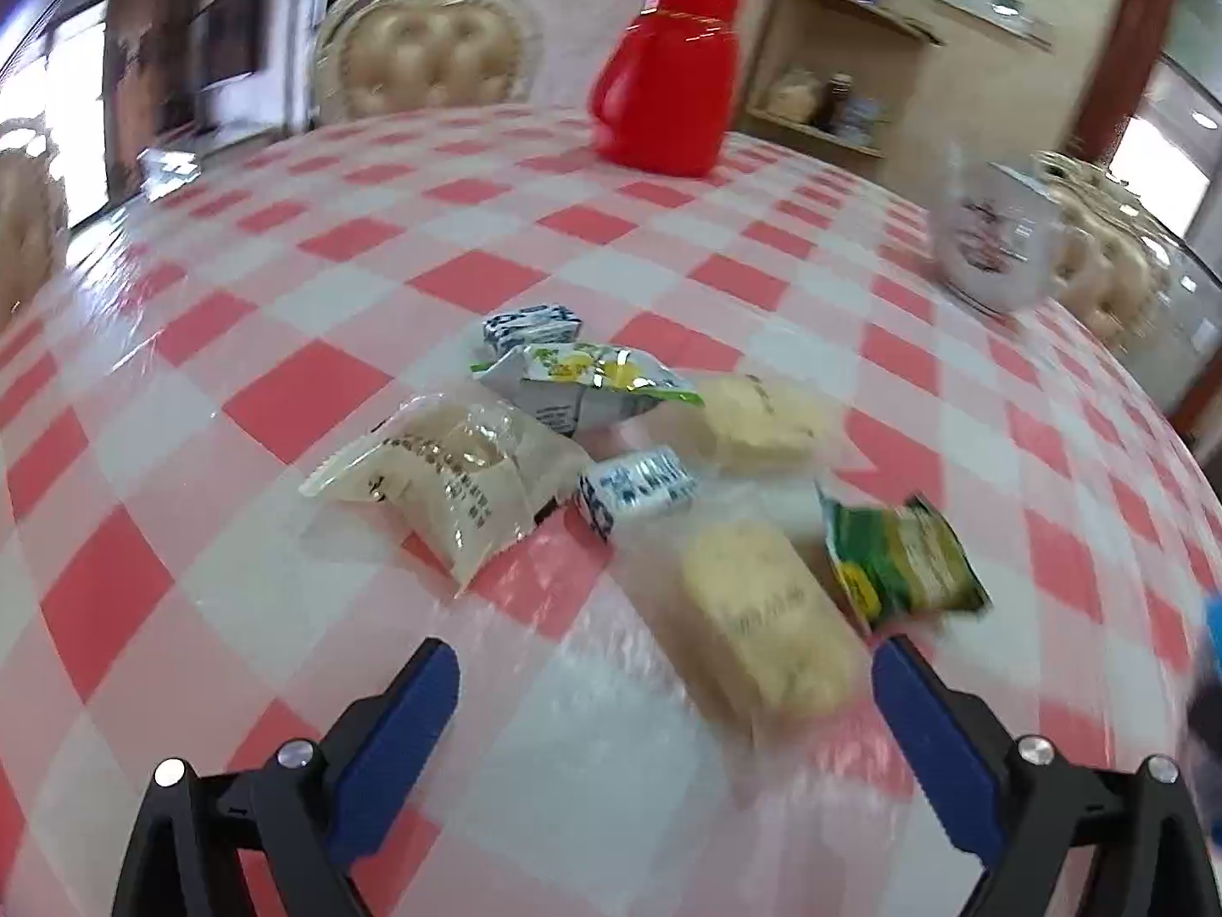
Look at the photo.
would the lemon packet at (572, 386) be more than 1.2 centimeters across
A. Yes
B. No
A. Yes
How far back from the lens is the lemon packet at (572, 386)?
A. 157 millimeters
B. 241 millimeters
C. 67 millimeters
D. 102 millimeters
A. 157 millimeters
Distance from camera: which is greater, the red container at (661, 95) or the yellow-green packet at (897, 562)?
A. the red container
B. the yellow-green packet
A. the red container
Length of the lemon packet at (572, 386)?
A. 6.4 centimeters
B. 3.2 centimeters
A. 6.4 centimeters
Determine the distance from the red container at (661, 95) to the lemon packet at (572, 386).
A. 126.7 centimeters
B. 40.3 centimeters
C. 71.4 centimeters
B. 40.3 centimeters
